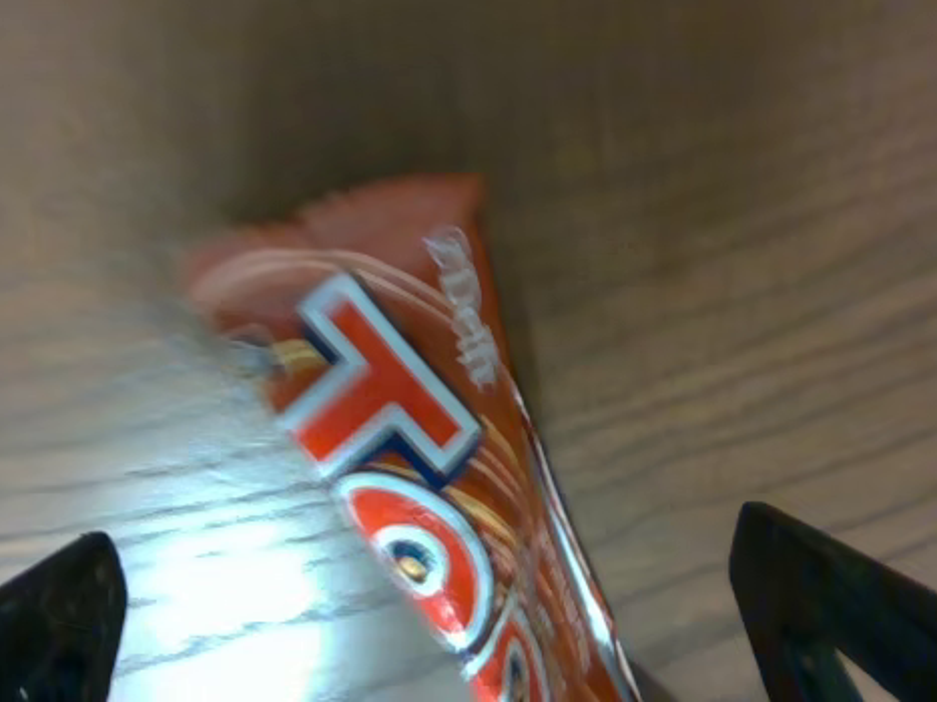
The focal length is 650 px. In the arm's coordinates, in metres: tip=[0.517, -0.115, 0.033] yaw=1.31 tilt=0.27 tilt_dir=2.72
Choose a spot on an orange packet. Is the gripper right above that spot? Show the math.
Orange packet: pixel (370, 372)
Where the gripper would land: (399, 479)
Error right in the image: about -0.005 m
Error up in the image: about 0.028 m
Image right, in the arm's axes = (cos(yaw), sin(yaw)) = (cos(1.31), sin(1.31)) = (0.258, 0.966)
Image up, in the arm's axes = (-sin(yaw), cos(yaw)) = (-0.966, 0.258)
Move = error right * image right + error up * image up = -0.005 * (0.258, 0.966) + 0.028 * (-0.966, 0.258) = (-0.028, 0.002) m
New position = tip + move = (0.517, -0.115) + (-0.028, 0.002) = (0.489, -0.113) m
Length of the move = sqrt((-0.028)^2 + 0.002^2) = 0.028 m
Lined up (within 0.02 m)? 0.028 >= 0.02, so no
